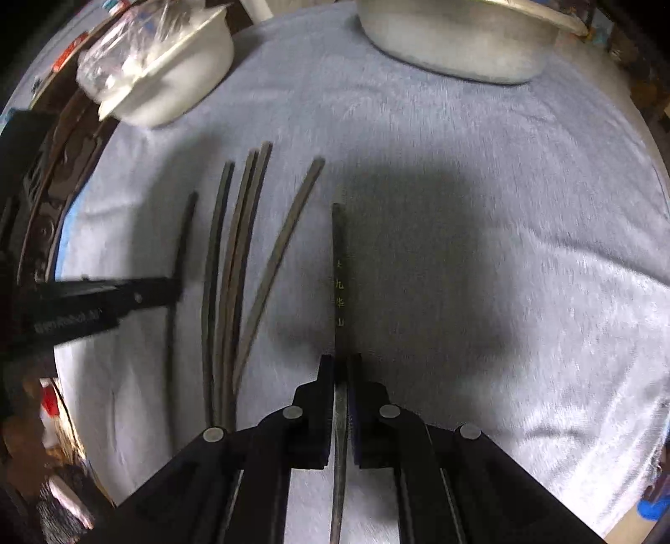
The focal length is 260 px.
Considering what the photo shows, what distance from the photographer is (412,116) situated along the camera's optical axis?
0.457ft

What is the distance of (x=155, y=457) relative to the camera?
15.2 cm

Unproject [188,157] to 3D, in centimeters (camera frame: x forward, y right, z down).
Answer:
(17.7, -13.5, -12.4)

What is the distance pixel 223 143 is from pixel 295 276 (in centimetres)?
13.8

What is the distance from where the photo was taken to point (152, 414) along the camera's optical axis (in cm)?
15.5

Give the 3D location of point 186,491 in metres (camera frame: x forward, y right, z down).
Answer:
(0.042, -0.039, 0.050)

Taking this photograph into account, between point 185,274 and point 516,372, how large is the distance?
21.8 centimetres

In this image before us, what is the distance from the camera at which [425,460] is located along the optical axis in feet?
0.182

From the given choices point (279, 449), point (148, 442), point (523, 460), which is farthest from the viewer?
point (148, 442)

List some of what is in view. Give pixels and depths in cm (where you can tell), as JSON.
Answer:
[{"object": "metal pot", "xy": [460, 38]}, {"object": "loose chopsticks", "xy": [235, 260], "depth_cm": 14.8}]

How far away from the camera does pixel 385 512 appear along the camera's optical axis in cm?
11.4

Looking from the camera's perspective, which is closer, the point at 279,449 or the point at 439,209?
the point at 279,449

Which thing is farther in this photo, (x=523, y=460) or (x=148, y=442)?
(x=148, y=442)

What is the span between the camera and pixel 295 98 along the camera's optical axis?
16.1cm

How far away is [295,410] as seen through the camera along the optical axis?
78mm

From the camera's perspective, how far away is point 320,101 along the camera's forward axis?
6.13 inches

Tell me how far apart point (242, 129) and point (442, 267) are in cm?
18.3

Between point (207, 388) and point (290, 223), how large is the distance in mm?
116
